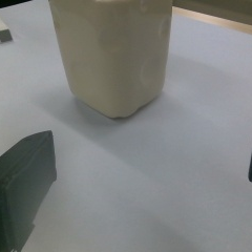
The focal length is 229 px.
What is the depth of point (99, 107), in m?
0.212
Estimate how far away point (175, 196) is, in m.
0.161
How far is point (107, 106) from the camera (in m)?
0.203
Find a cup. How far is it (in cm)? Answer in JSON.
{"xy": [111, 51], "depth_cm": 16.4}
